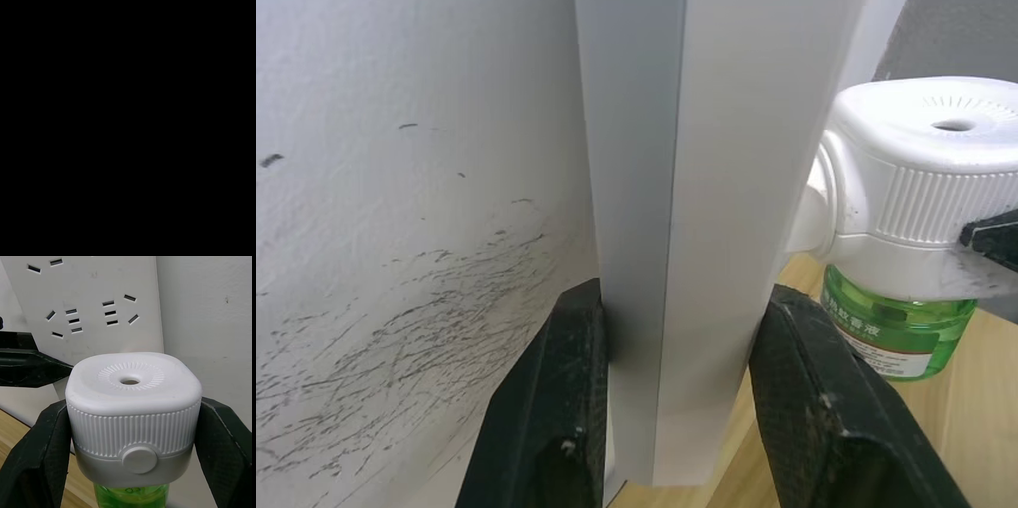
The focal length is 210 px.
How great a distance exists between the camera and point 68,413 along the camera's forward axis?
8.2 centimetres

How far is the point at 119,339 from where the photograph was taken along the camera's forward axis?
5.17 inches

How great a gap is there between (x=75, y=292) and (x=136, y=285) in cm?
3.5

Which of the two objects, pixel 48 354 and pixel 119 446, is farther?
pixel 48 354

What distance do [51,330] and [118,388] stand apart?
6.9cm

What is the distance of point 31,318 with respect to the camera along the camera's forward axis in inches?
4.63

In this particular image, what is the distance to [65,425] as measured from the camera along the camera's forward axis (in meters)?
0.08

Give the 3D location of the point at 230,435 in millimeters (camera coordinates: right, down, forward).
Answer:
(33, 17, 67)

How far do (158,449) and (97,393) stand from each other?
3.0cm

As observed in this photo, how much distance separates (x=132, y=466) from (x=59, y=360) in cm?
8.5

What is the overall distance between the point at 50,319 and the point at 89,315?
0.02m

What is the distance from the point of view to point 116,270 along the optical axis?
0.11 meters

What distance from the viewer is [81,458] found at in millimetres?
84

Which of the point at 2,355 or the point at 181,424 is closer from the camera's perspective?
the point at 181,424

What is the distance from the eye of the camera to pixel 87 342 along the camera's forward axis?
12.9cm

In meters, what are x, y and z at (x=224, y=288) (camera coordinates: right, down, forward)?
(0.076, -0.073, 0.162)

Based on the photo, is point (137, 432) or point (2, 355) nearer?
point (137, 432)

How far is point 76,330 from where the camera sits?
12.5 cm

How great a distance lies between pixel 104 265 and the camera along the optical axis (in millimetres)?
107

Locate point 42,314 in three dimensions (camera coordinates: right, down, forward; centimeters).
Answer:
(-4.9, -4.0, 11.7)

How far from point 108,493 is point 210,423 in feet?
0.18
